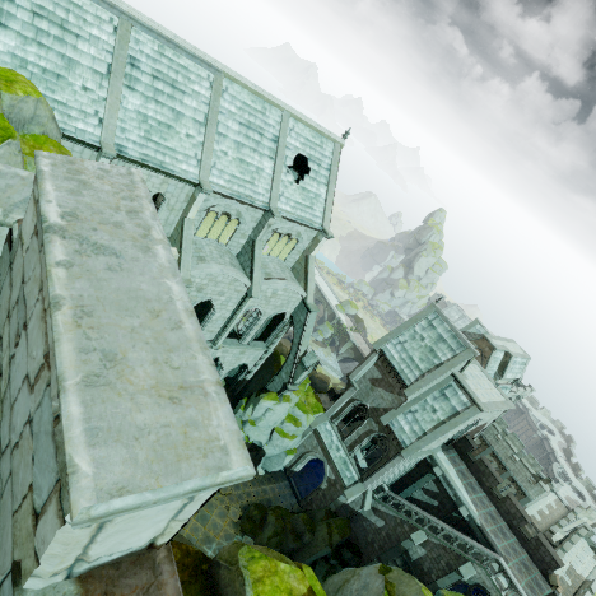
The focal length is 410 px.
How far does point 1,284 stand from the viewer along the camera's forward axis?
3201mm

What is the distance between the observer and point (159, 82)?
80.3ft

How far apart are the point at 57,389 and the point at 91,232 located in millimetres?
1049

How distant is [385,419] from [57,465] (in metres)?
33.6

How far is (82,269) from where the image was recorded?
207 centimetres

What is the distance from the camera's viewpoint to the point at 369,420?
34.6 m

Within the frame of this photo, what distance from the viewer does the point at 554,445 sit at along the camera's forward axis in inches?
2954

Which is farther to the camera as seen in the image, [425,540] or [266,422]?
[266,422]

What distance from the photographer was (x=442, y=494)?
3229cm

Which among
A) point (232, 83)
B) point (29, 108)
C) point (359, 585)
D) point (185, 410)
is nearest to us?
point (185, 410)

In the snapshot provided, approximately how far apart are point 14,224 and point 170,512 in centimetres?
276

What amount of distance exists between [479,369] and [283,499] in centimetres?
2145

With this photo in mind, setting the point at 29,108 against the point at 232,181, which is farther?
the point at 232,181

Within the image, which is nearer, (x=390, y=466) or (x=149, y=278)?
(x=149, y=278)

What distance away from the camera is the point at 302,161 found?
37.5 m

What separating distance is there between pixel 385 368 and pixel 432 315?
5901mm

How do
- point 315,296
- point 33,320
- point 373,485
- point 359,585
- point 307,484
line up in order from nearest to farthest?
point 33,320 → point 359,585 → point 373,485 → point 307,484 → point 315,296

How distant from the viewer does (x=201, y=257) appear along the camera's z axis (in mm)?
28415

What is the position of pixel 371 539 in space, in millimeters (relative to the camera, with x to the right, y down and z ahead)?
(6150, 20299, 33493)

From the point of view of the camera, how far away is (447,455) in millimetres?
34364

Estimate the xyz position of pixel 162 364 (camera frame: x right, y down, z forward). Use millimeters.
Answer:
(-619, 308, 1847)

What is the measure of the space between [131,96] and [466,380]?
30462 mm

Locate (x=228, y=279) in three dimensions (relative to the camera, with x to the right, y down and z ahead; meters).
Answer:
(-4.99, -1.28, 29.32)
